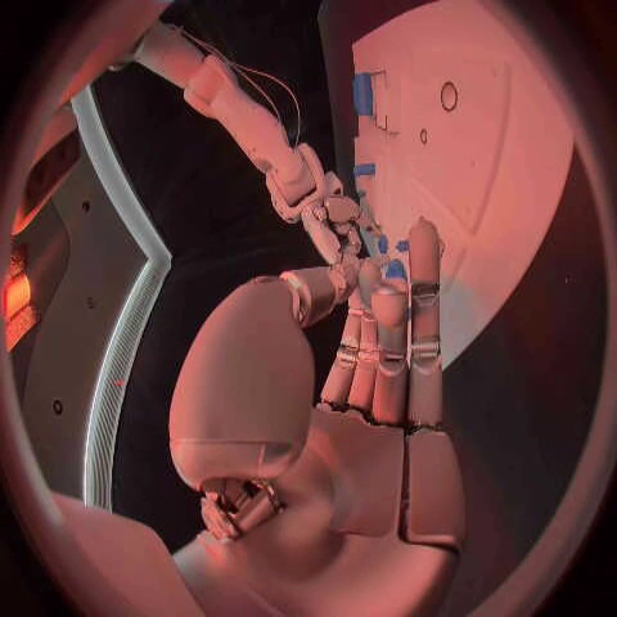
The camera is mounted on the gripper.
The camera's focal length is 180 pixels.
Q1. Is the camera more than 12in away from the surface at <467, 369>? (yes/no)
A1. No.

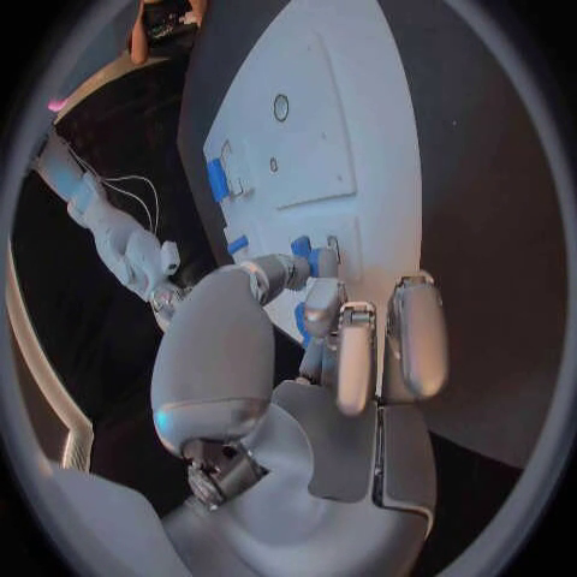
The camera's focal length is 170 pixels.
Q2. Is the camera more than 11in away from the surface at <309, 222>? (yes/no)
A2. No.

